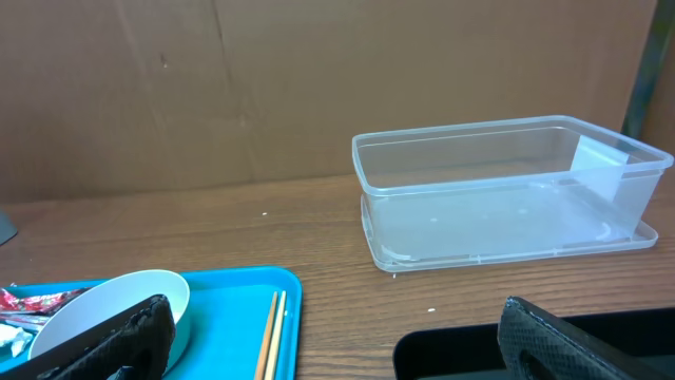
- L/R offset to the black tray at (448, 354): Right: 86mm.
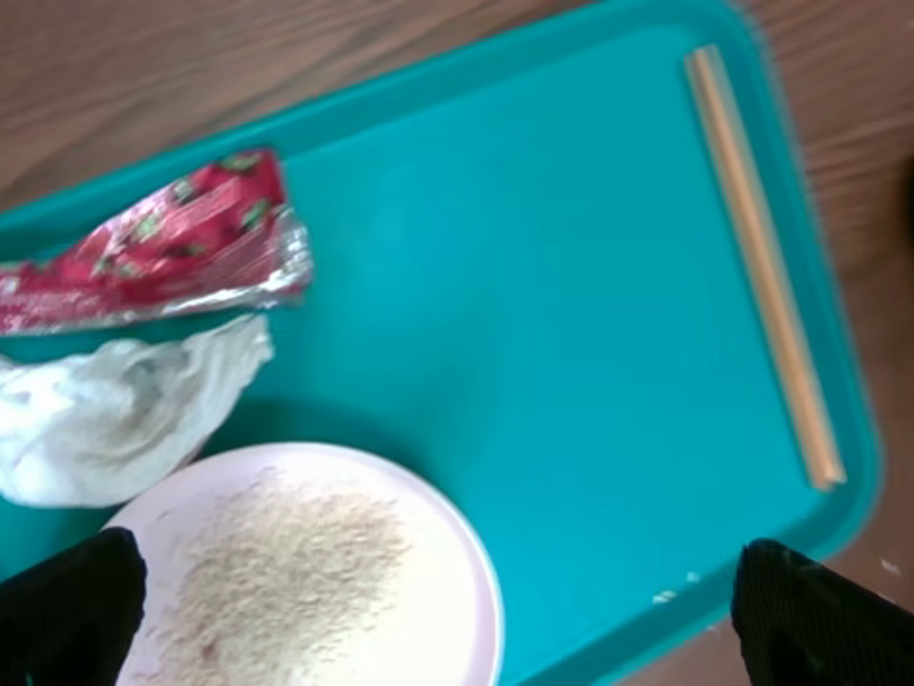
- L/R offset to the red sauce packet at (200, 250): Left: 94mm.
